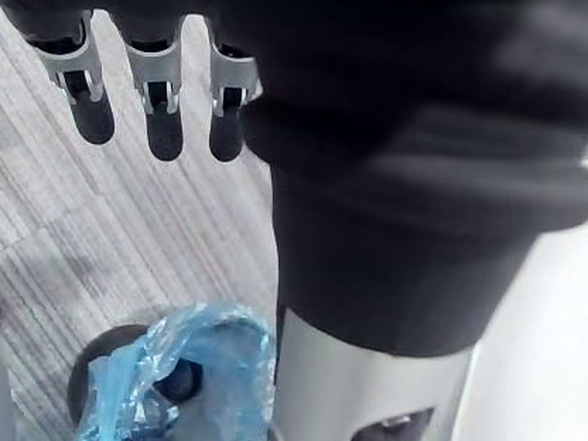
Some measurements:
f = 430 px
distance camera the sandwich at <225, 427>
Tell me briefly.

I'd need a view that shows the sandwich, and this one doesn't.

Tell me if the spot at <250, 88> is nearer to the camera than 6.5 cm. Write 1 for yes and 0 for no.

0

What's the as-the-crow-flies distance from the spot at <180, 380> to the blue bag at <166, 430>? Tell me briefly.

Between the spot at <180, 380> and the blue bag at <166, 430>, the distance is 6.4 cm.

